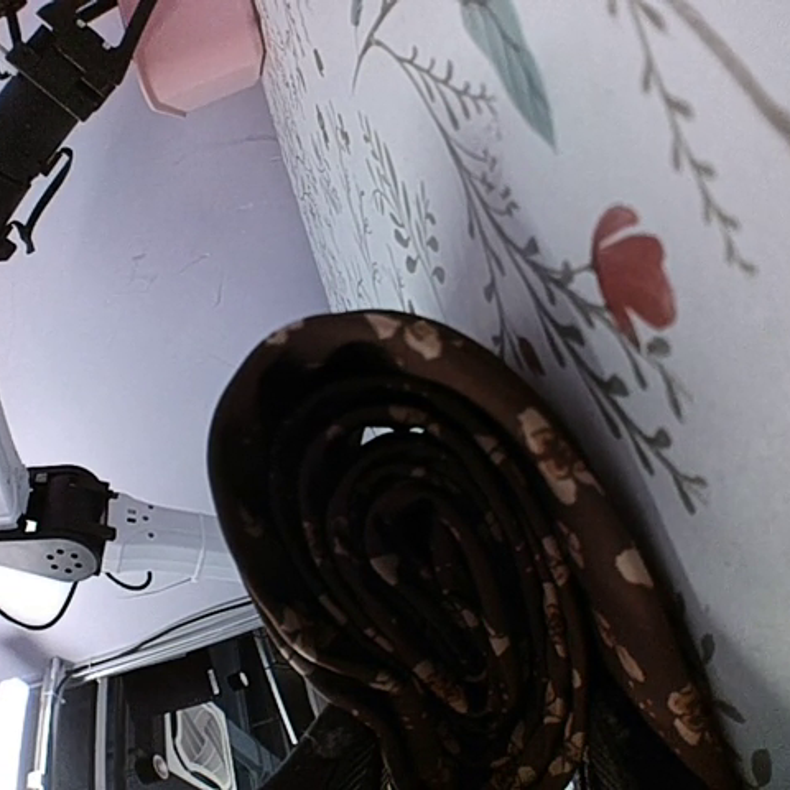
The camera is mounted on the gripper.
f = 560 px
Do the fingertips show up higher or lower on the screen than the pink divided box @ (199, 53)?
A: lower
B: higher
A
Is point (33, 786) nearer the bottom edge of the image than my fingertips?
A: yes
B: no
A
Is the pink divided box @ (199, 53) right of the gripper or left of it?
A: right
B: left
B
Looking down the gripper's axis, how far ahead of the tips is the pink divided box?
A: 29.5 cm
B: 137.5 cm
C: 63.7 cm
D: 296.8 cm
A
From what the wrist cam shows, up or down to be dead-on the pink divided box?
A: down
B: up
B
